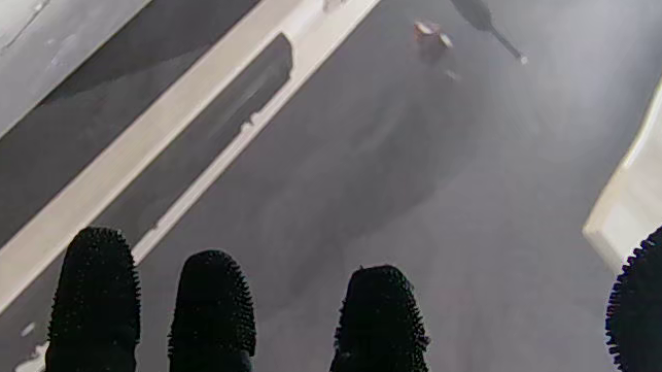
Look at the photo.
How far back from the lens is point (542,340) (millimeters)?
about 785 mm
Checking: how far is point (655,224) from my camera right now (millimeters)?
about 972 mm
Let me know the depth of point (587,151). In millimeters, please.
about 927 mm
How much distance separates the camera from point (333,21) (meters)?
about 0.728 m
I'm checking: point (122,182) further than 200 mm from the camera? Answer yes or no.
yes
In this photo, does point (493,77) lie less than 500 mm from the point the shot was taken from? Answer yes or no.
no
